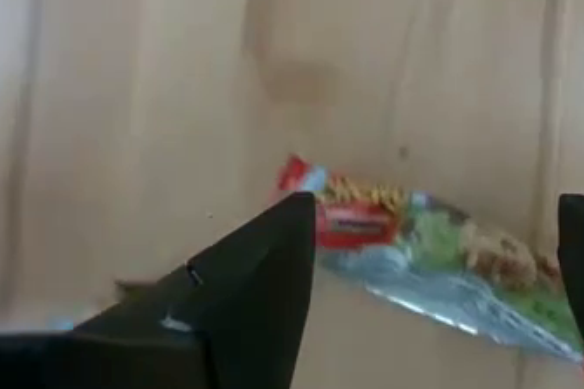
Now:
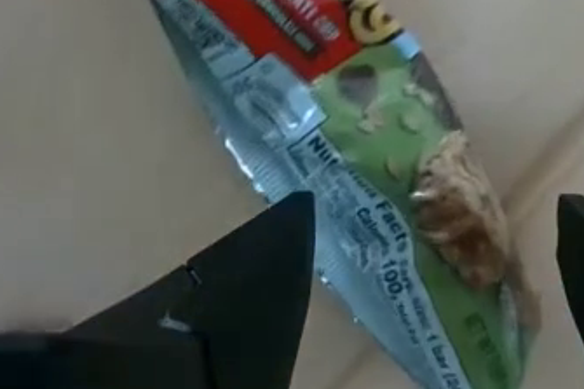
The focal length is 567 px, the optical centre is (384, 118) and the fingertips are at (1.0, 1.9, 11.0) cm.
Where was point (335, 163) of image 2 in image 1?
[427, 272]
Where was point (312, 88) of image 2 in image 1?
[393, 245]
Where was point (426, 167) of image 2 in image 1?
[464, 249]
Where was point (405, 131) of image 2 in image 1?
[444, 237]
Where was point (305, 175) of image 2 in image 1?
[422, 285]
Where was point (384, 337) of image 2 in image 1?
[515, 341]
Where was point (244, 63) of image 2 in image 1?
[357, 256]
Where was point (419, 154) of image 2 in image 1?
[457, 244]
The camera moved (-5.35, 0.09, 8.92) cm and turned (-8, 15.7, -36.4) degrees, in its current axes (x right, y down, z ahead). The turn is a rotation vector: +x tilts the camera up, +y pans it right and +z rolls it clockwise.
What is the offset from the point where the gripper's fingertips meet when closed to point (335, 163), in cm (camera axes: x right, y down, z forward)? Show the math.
Same point in image 1: (427, 272)
Lens distortion: small
With the camera's turn undone = (427, 272) rotated by (8, -15.7, 36.4) degrees = (204, 145)
Disparity in x = 204 - 335 = -131 px
Pixels from centre = 204 - 384 = -180 px
Depth = (focal length * move right - pixels from centre * move ahead) / disparity = (567 * (-5.35) - (-180) * 8.92) / (-131) = (-3033.45 - (-1605.6)) / (-131) = -1427.85 / (-131) = 10.9 cm
Right of the camera = (x - centre x) * depth / focal length = (335 - 384) * 10.9 / 567 = -0.9 cm
Down from the camera = (y - centre y) * depth / focal length = (163 - 118) * 10.9 / 567 = 0.9 cm
From the fingertips = (right, down, depth) - fingertips = (-0.9, 0.9, 10.9) - (1.0, 1.9, 11.0) = (-1.9, -1.0, -0.1) cm
If I closed now, would that point be between the fingertips? maybe
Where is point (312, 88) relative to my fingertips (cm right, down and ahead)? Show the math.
Same point in image 1: (393, 245)
Lens distortion: small
With the camera's turn undone = (393, 245) rotated by (8, -15.7, 36.4) degrees = (190, 104)
Disparity in x = 190 - 312 = -122 px
Pixels from centre = 190 - 384 = -194 px
Depth = (focal length * move right - pixels from centre * move ahead) / disparity = (567 * (-5.35) - (-194) * 8.92) / (-122) = (-3033.45 - (-1730.48)) / (-122) = -1302.97 / (-122) = 10.7 cm
Right of the camera = (x - centre x) * depth / focal length = (312 - 384) * 10.7 / 567 = -1.4 cm
Down from the camera = (y - centre y) * depth / focal length = (88 - 118) * 10.7 / 567 = -0.6 cm
From the fingertips = (right, down, depth) - fingertips = (-1.4, -0.6, 10.7) - (1.0, 1.9, 11.0) = (-2.4, -2.5, -0.3) cm
If I closed now, would that point be between the fingertips? no
